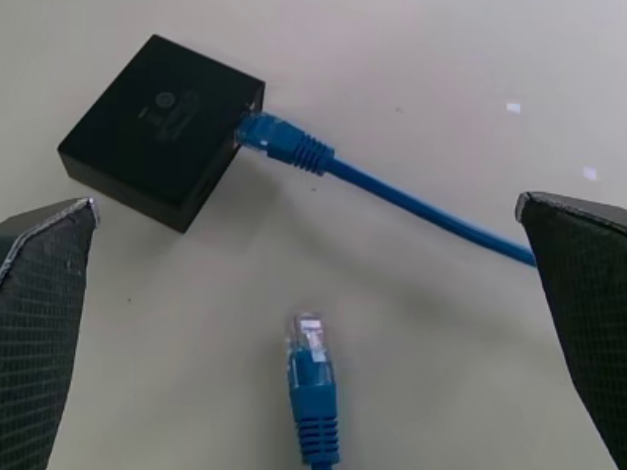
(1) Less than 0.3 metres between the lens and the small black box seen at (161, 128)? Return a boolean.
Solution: true
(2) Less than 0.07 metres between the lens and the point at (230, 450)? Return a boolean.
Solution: false
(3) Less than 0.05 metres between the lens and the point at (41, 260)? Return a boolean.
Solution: false
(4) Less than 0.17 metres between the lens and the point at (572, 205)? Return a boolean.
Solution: true
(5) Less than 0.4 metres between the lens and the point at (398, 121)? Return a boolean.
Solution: true
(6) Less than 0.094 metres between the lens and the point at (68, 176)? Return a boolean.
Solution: false
